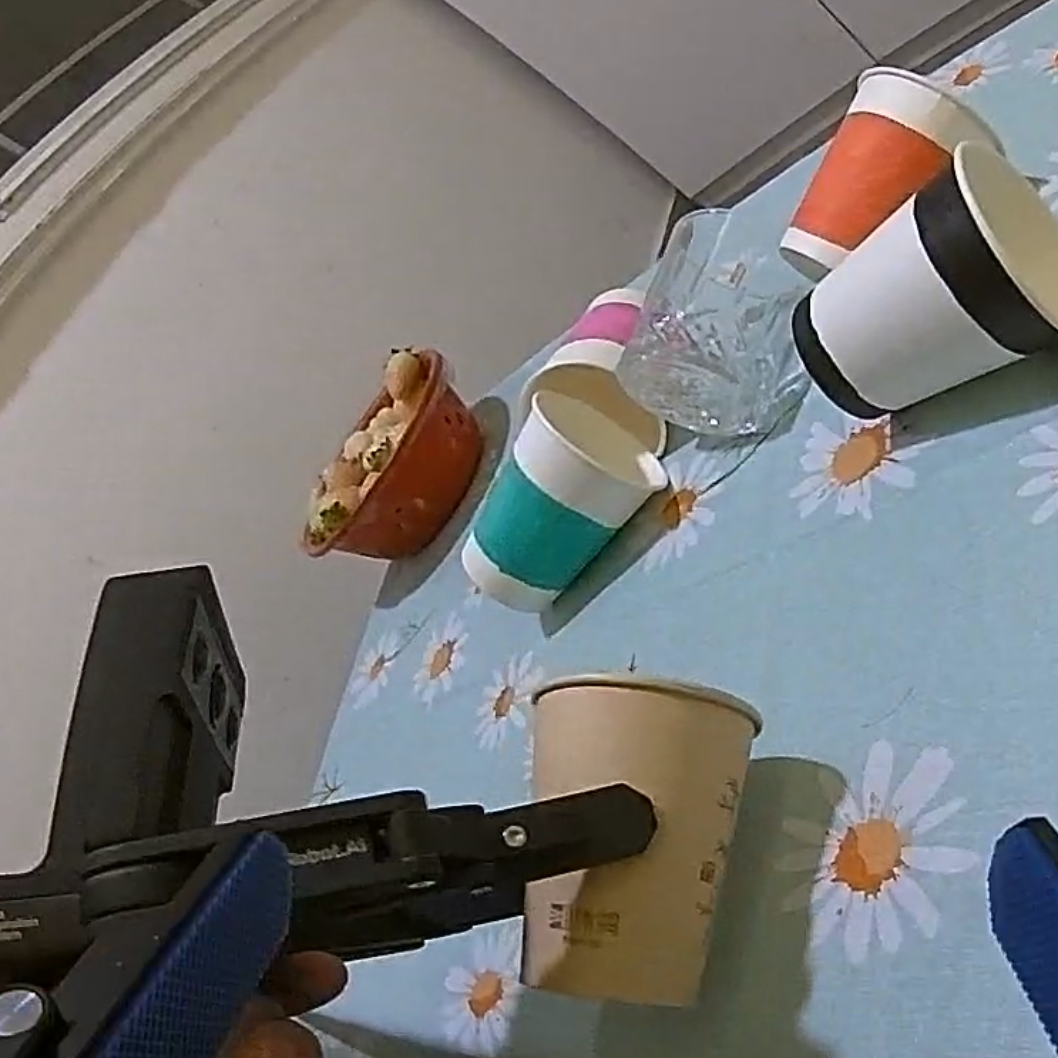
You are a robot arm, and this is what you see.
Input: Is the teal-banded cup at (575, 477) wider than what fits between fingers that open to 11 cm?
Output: nope
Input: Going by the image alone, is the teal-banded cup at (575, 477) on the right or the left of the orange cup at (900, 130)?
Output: left
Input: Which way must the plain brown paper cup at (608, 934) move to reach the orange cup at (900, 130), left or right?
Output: right
